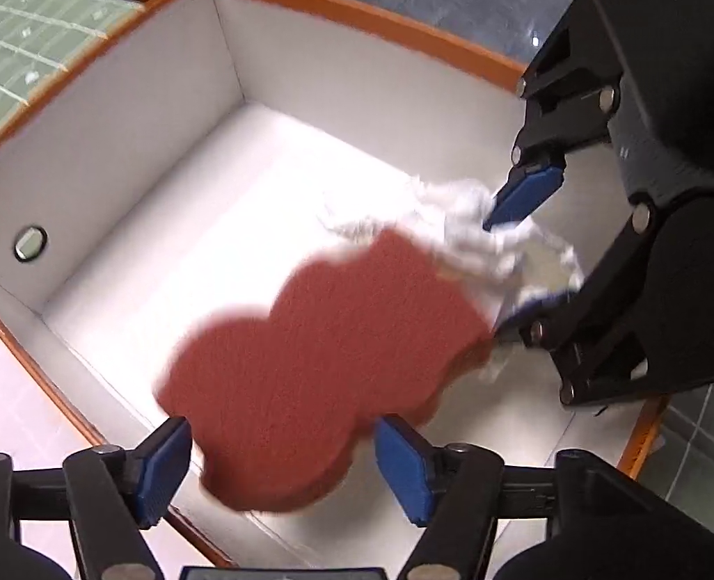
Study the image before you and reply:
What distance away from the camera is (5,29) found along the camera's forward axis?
0.44m

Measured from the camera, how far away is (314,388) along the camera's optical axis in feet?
0.51

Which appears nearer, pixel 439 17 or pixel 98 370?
pixel 98 370

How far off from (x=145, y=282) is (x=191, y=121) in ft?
0.37

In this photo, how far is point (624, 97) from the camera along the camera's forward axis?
0.376ft

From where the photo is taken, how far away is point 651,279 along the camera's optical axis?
107mm

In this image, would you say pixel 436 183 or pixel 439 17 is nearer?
pixel 436 183

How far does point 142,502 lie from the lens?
9.2 centimetres

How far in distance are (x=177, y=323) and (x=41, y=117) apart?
0.14 metres

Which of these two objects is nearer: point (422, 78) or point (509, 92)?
point (509, 92)

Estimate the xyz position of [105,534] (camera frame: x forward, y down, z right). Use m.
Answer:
(0.066, 0.037, -0.037)

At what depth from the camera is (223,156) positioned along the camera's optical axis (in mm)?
323

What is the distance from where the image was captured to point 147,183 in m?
0.31

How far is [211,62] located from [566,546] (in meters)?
0.33

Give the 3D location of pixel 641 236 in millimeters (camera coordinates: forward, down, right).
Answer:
(111, -13, 69)

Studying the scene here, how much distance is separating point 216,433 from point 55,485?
0.07 m

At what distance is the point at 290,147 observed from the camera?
324 mm

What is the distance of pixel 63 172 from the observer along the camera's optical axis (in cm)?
25.0

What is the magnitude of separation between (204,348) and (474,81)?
0.533 ft

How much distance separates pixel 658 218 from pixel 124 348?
0.852 ft

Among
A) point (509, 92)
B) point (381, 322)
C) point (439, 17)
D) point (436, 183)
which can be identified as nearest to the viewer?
point (381, 322)

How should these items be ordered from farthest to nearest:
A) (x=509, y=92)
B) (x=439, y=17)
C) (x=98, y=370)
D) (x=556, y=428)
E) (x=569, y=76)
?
1. (x=439, y=17)
2. (x=98, y=370)
3. (x=556, y=428)
4. (x=509, y=92)
5. (x=569, y=76)

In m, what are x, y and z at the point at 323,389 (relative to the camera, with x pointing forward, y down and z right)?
(0.157, 0.030, -0.010)
